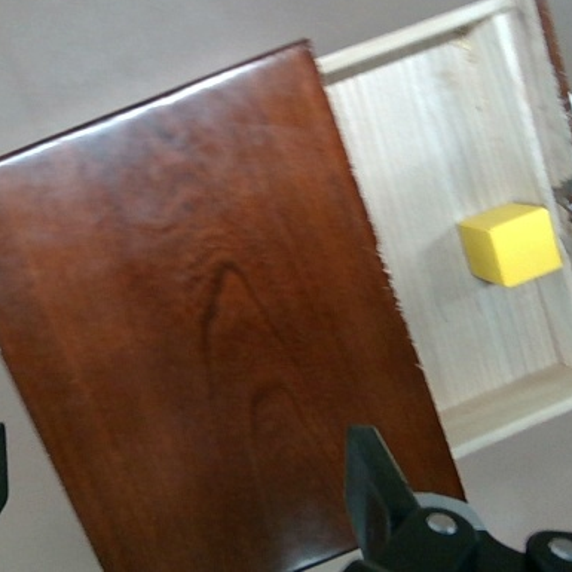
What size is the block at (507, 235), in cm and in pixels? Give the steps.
Real span ≈ 6.2 cm
Endpoints: (498, 207), (523, 282)
Apparent span = sqrt((523 - 498)^2 + (282 - 207)^2) = 79 px
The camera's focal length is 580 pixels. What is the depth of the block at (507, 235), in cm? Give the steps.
Distance from the camera = focal length * real span / apparent span = 580 * 6.2 / 79 = 45.5 cm
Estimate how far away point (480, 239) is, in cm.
45.0
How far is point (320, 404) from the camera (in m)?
0.388
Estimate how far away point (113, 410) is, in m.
0.378
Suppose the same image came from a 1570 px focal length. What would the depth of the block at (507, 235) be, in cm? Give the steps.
Distance from the camera = focal length * real span / apparent span = 1570 * 6.2 / 79 = 123.2 cm
